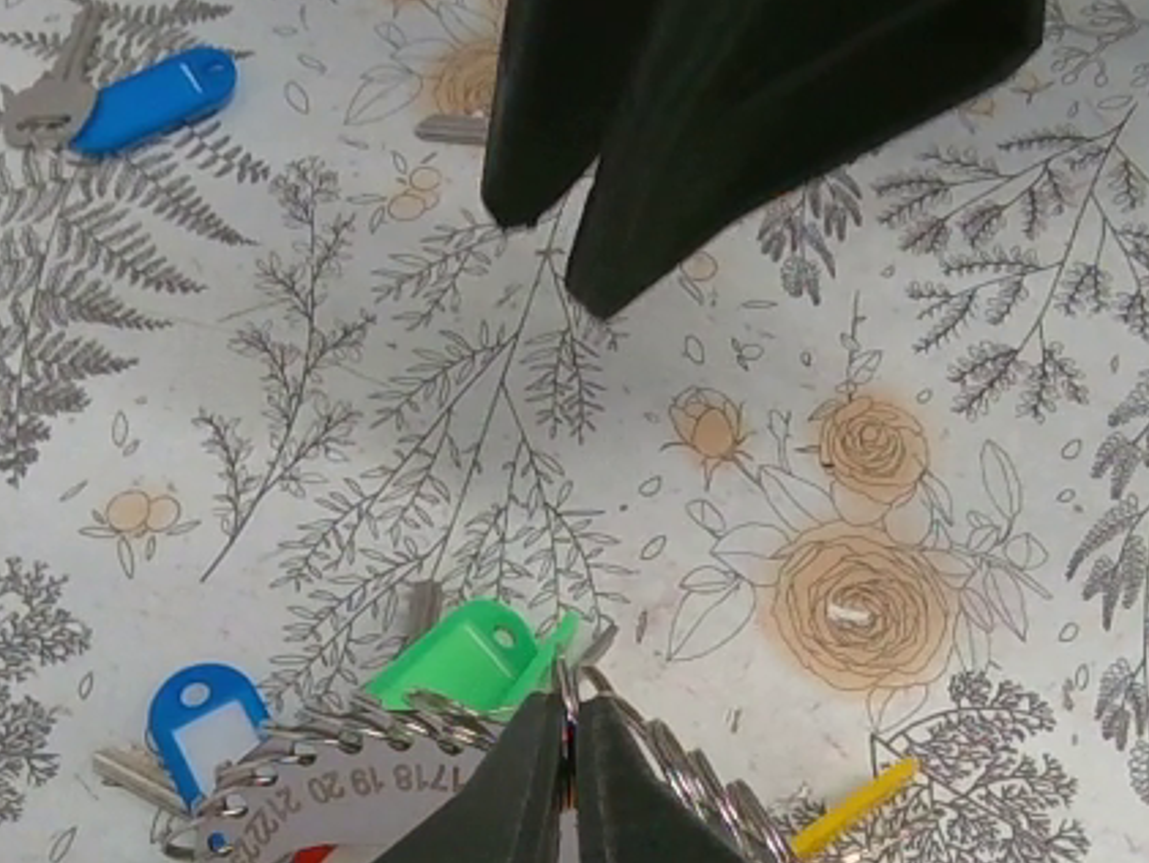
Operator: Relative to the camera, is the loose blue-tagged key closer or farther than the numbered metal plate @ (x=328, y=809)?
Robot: Farther.
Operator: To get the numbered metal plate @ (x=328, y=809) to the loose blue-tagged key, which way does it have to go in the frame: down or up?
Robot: Up.
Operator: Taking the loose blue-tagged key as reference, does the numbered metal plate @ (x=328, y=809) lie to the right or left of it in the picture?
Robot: Right.
